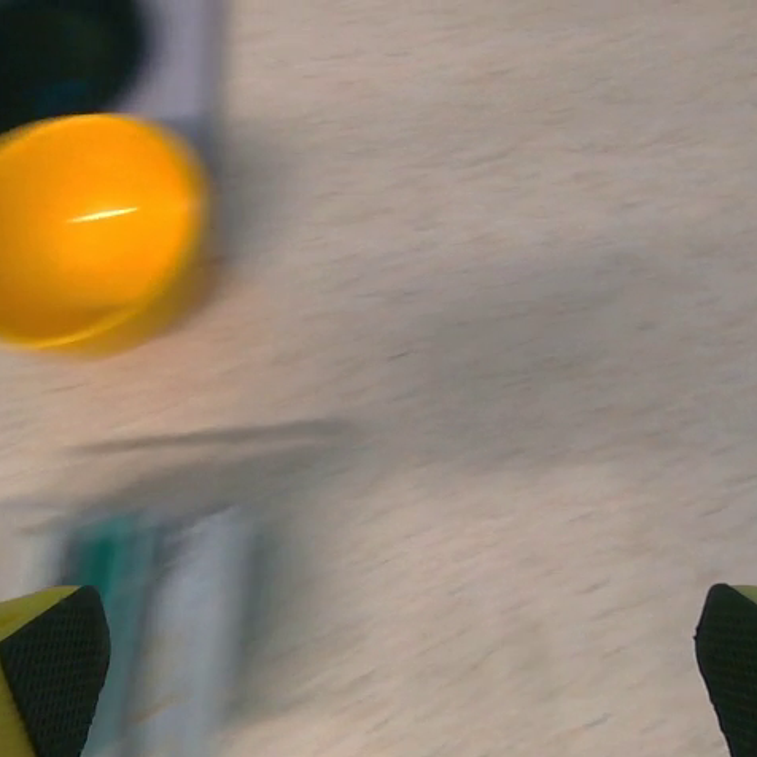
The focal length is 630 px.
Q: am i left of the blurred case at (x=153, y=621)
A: No
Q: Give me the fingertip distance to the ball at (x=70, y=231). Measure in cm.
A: 27.0 centimetres
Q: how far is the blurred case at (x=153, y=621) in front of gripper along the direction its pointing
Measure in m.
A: 0.111 metres
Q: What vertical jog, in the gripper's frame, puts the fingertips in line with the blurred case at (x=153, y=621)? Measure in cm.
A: Down 11.9 centimetres
